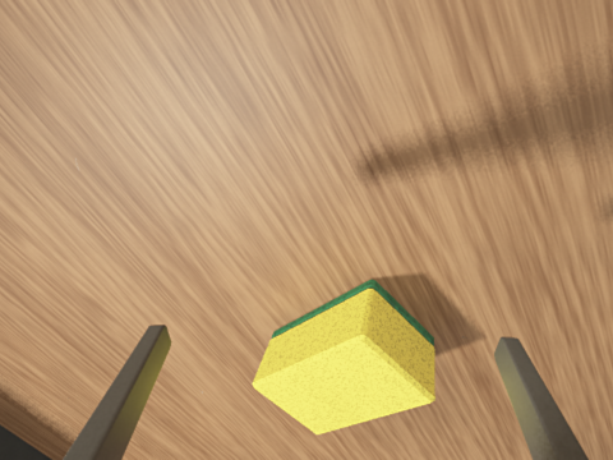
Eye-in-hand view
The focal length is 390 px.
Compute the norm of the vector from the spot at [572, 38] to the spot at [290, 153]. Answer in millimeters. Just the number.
111

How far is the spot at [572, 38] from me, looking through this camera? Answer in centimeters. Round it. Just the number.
12

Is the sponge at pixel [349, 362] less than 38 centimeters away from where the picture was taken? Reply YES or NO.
YES

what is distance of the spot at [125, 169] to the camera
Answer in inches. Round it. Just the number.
8

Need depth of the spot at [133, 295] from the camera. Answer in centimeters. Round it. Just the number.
27

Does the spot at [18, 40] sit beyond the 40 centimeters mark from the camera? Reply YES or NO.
NO

